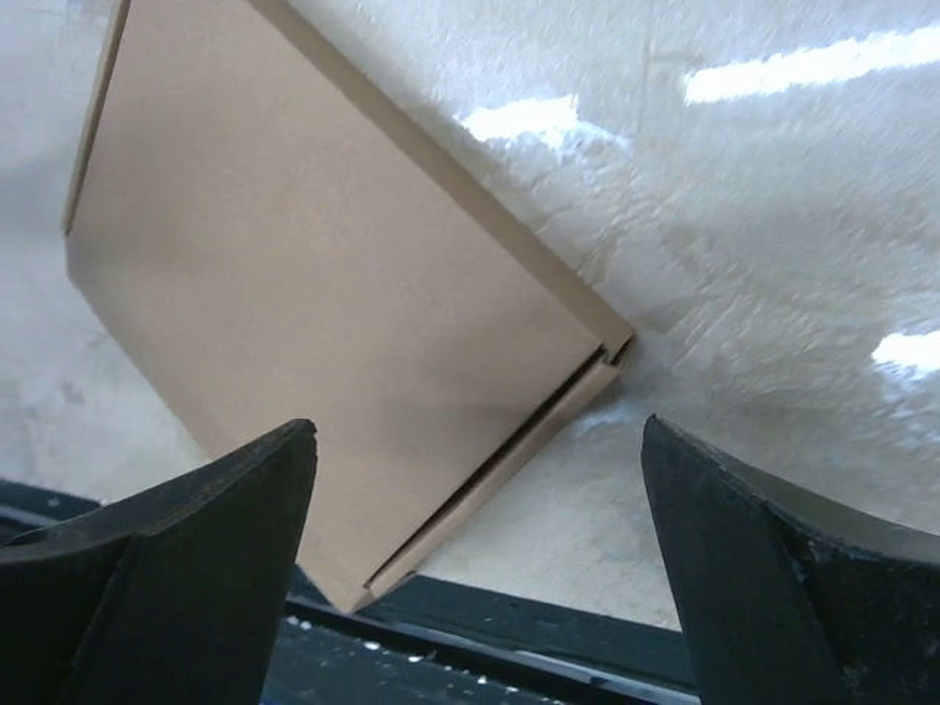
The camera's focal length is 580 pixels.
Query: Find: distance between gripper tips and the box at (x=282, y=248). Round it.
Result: Estimated at 9 centimeters.
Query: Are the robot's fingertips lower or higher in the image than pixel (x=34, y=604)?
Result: In the image, the robot's fingertips appear higher than pixel (x=34, y=604).
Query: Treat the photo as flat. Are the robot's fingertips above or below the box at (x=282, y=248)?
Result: In the photo, the robot's fingertips are below the box at (x=282, y=248).
